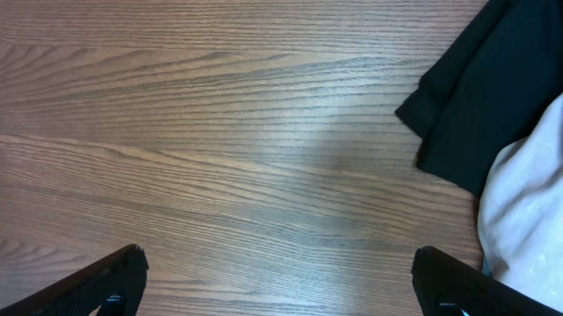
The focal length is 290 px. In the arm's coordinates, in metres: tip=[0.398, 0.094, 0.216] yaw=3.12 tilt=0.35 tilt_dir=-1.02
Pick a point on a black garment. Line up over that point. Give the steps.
Black garment: pixel (489, 87)
Where the gripper would land: (319, 161)
Error right in the picture ≈ 0.150 m
Error up in the picture ≈ 0.075 m
Picture right, in the arm's axes = (cos(yaw), sin(yaw)) = (cos(3.12), sin(3.12)) = (-1.000, 0.022)
Picture up, in the arm's axes = (-sin(yaw), cos(yaw)) = (-0.022, -1.000)
Move = error right × picture right + error up × picture up = 0.150 × (-1.000, 0.022) + 0.075 × (-0.022, -1.000) = (-0.152, -0.072) m
Goal = tip + move = (0.398, 0.094) + (-0.152, -0.072) = (0.246, 0.022) m
Length of the move = √((-0.152)² + (-0.072)²) = 0.168 m
Lined up before moving (within 0.02 m)? 0.168 ≥ 0.02, so no
